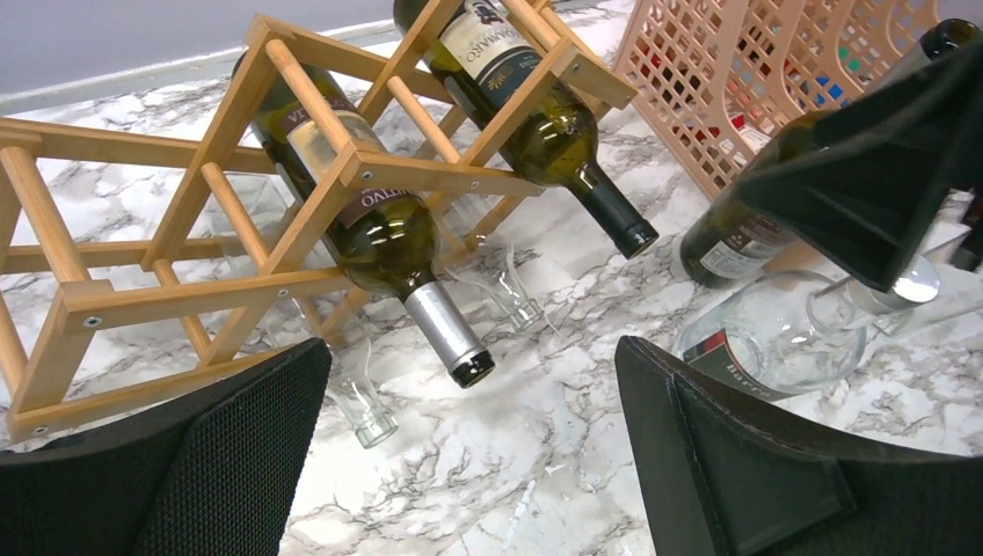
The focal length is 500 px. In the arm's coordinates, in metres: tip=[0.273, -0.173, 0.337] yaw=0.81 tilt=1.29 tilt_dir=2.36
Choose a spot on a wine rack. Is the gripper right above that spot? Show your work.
Wine rack: at (90, 309)
Where the gripper would land: (457, 452)
Gap right in the image ~ -0.176 m
Gap up in the image ~ 0.040 m
Image right, in the arm's axes = (cos(yaw), sin(yaw)) = (cos(0.81), sin(0.81)) = (0.689, 0.724)
Image up, in the arm's axes = (-sin(yaw), cos(yaw)) = (-0.724, 0.689)
Move = gap right * image right + gap up * image up = -0.176 * (0.689, 0.724) + 0.040 * (-0.724, 0.689) = (-0.150, -0.100) m
Target = tip + move = (0.273, -0.173) + (-0.150, -0.100) = (0.123, -0.273) m
Distance to move = sqrt((-0.150)**2 + (-0.100)**2) = 0.180 m
Lined up (within 0.02 m)? 0.180 >= 0.02, so no
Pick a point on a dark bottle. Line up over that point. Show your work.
Dark bottle: at (735, 240)
Where the gripper would land: (457, 452)
Gap right in the image ~ 0.236 m
Gap up in the image ~ 0.168 m
Image right, in the arm's axes = (cos(yaw), sin(yaw)) = (cos(0.81), sin(0.81)) = (0.689, 0.724)
Image up, in the arm's axes = (-sin(yaw), cos(yaw)) = (-0.724, 0.689)
Move = gap right * image right + gap up * image up = 0.236 * (0.689, 0.724) + 0.168 * (-0.724, 0.689) = (0.041, 0.287) m
Target = tip + move = (0.273, -0.173) + (0.041, 0.287) = (0.314, 0.114) m
Distance to move = sqrt(0.041**2 + 0.287**2) = 0.290 m
Lined up before moving (within 0.02 m)? 0.290 >= 0.02, so no
